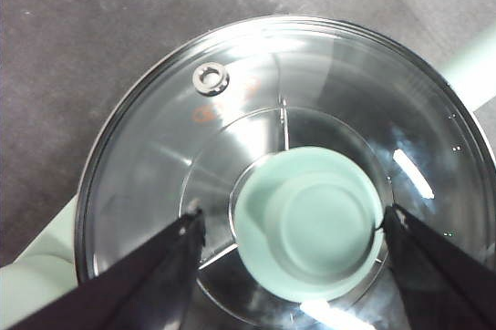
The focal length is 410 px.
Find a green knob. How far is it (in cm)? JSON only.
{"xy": [312, 218], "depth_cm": 11.2}
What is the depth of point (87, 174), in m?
0.14
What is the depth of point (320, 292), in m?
0.12
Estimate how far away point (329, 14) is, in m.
0.33
